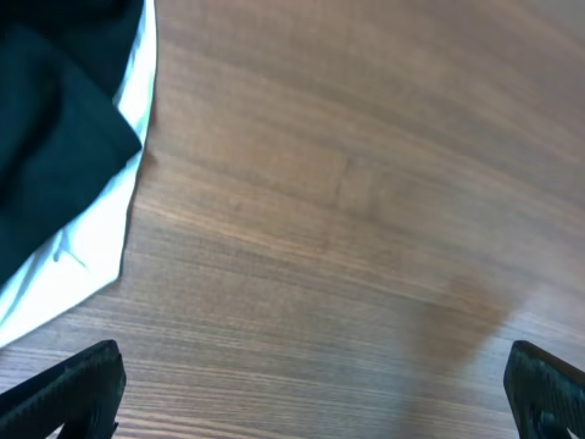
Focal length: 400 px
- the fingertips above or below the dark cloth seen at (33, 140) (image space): below
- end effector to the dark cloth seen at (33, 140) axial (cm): 14.6
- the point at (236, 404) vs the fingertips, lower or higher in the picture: lower
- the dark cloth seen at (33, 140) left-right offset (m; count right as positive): -0.159
